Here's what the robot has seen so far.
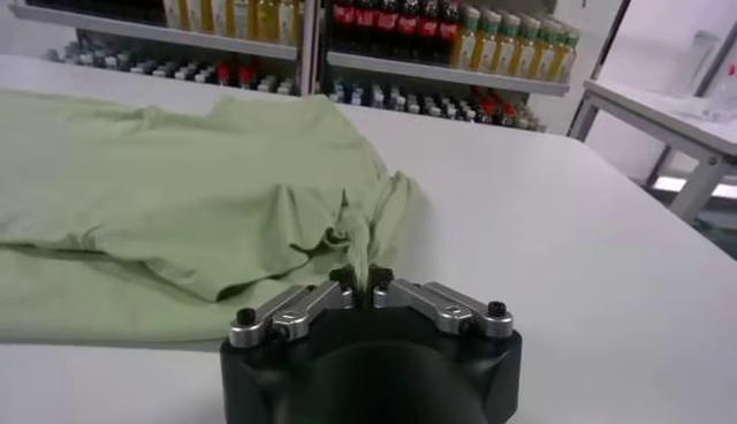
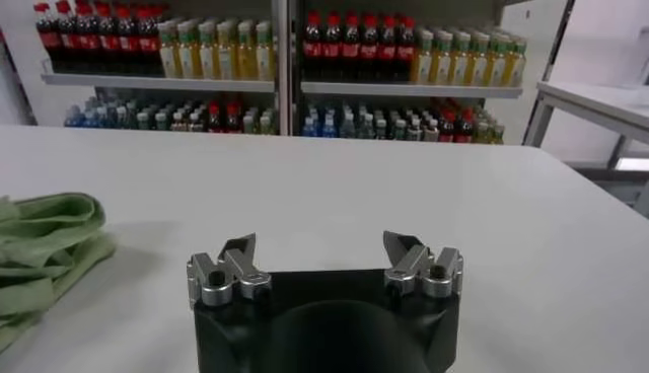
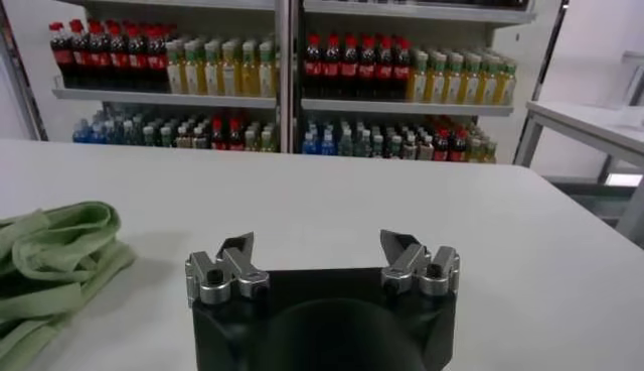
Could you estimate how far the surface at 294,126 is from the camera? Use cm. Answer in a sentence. Judging by eye, the surface at 294,126 is 131.8 cm from the camera.
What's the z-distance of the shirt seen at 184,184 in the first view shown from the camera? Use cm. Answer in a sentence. The range from the camera to the shirt seen at 184,184 in the first view shown is 32.4 cm.
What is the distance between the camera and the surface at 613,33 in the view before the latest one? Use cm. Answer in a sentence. The range from the camera to the surface at 613,33 in the view before the latest one is 177.1 cm.
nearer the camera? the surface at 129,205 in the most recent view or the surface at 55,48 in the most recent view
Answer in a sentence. For the surface at 129,205 in the most recent view versus the surface at 55,48 in the most recent view, closer to the camera is the surface at 129,205 in the most recent view.
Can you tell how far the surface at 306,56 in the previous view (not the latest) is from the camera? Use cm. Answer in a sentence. In camera coordinates, the surface at 306,56 in the previous view (not the latest) has a depth of 127.6 cm.
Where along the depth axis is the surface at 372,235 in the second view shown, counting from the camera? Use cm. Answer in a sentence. Seen from the camera, the surface at 372,235 in the second view shown lies at a depth of 34.1 cm.
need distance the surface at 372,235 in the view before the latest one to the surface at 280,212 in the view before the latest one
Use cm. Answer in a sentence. From the surface at 372,235 in the view before the latest one to the surface at 280,212 in the view before the latest one it is 10.4 cm.
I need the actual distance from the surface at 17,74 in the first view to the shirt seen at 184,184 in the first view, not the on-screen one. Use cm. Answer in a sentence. Measured point to point, the surface at 17,74 in the first view and the shirt seen at 184,184 in the first view are 37.3 cm apart.
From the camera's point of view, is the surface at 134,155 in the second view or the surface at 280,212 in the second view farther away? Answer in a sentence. Comparing how far the surface at 280,212 in the second view and the surface at 134,155 in the second view are from the camera, the farther is the surface at 134,155 in the second view.
